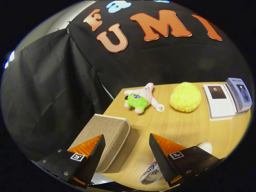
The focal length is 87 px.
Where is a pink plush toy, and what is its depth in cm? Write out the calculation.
Location: (141, 98)
Edge pixels: (125, 107), (154, 97)
Span in pixels = sqrt((154 - 125)^2 + (107 - 97)^2) = 31 px
Actual span: about 19.0 cm
Depth = focal length * actual span / span in pixels = 87 * 19.0 / 31 = 53.3 cm
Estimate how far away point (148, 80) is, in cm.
84.4
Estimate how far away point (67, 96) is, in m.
0.787
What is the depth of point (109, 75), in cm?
102.0
